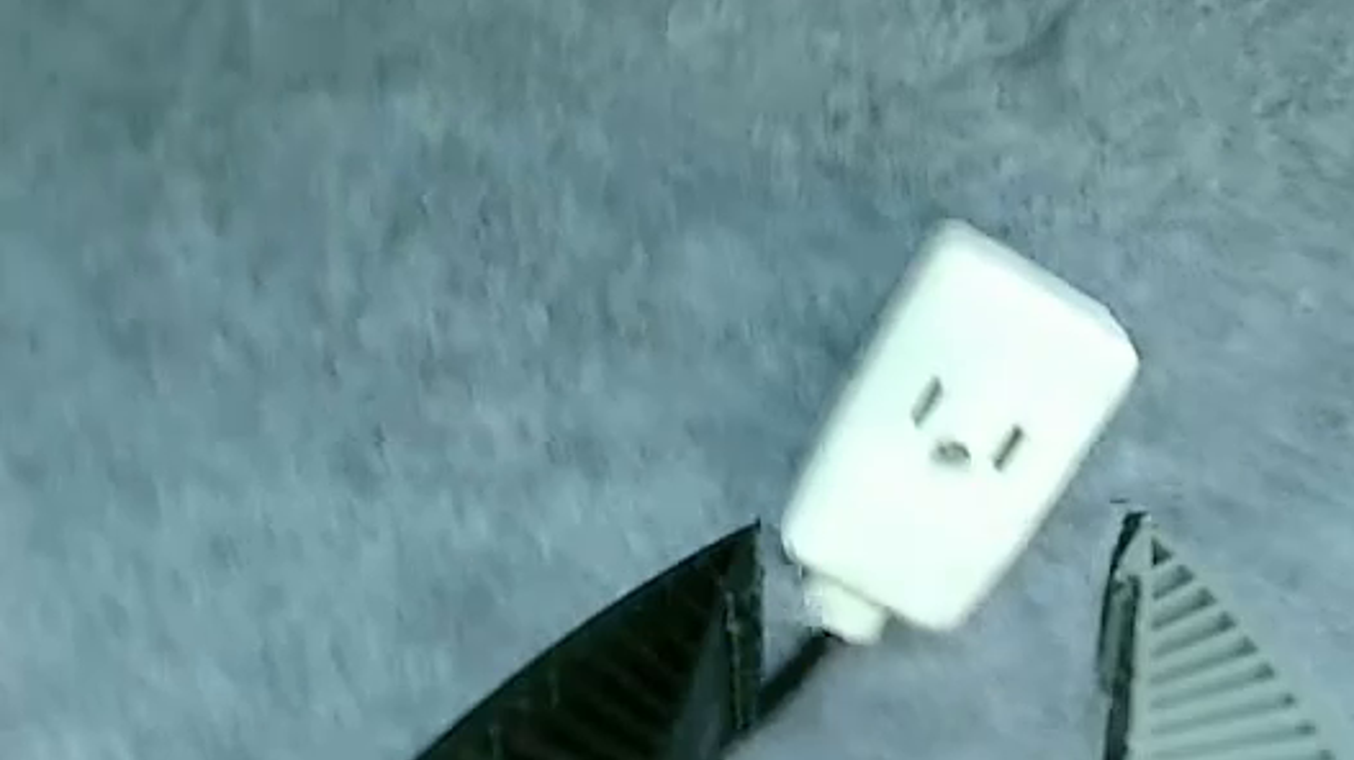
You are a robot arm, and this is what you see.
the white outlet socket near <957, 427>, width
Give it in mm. 31
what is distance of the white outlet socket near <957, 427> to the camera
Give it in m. 0.149
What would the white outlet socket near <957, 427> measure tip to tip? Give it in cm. 5.9
